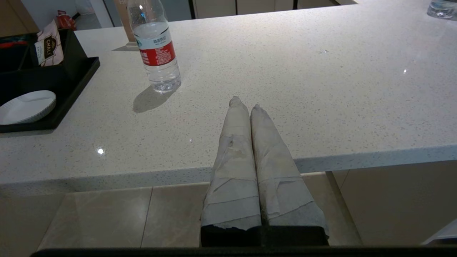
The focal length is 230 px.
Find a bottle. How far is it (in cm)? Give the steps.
Pixel: (157, 50)
Edges: (139, 48), (171, 38)
Apparent size = √((171 - 139)² + (48 - 38)²) = 34 px
Real size ≈ 6.1 cm
Depth = focal length × real size / apparent size = 230 × 6.1 / 34 = 41.3 cm
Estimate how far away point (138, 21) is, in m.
0.376
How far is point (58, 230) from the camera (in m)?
1.189
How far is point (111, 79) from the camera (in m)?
0.520
